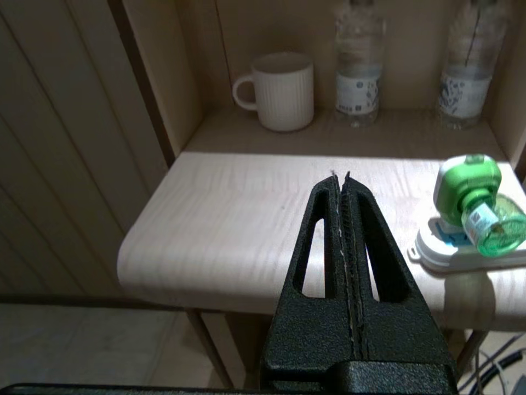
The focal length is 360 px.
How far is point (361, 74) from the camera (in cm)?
45.2
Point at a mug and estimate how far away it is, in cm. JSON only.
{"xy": [279, 77], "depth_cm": 45.8}
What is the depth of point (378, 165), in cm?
42.7
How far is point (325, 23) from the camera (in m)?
0.484
